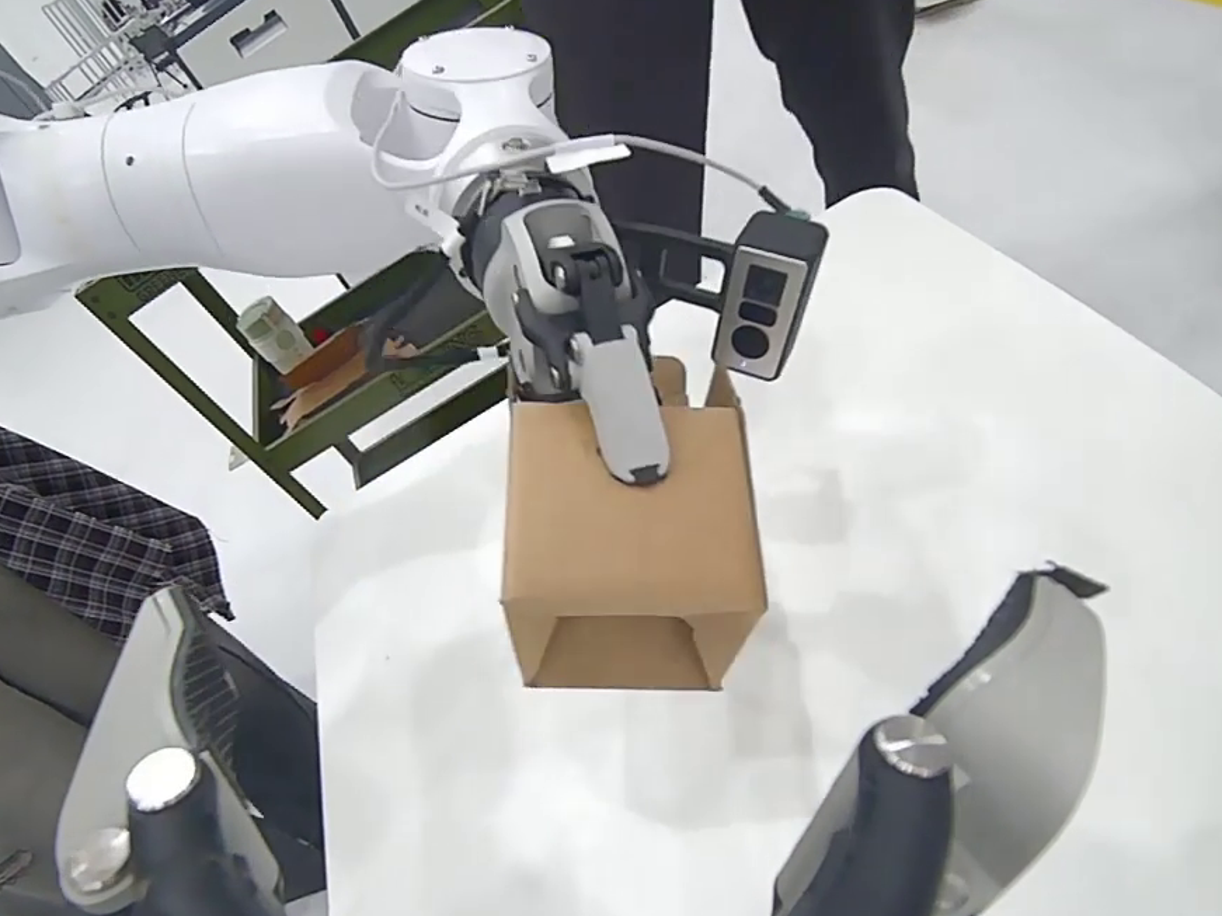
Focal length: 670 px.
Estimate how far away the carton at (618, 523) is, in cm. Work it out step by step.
Real span: about 8.1 cm
Endpoints: (507, 523), (756, 523)
Span in the image = 756 - 507 = 249 px
Depth = focal length * real span / span in the image = 670 * 8.1 / 249 = 21.8 cm
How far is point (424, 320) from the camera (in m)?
1.132
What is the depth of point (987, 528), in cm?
36.4
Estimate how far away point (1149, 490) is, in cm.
33.6
